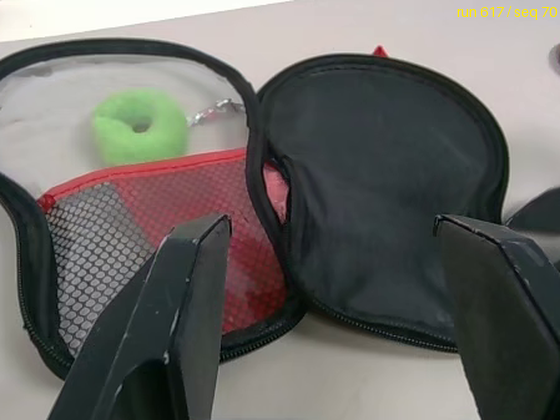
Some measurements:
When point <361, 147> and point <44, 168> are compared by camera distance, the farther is point <361, 147>.
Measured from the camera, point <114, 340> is 6.5cm away.
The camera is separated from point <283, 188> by 24.8cm.
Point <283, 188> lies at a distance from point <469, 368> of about 16.8cm.
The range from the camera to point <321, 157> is 27.2cm.
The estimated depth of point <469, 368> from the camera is 8.8cm.
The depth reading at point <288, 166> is 25.7cm.
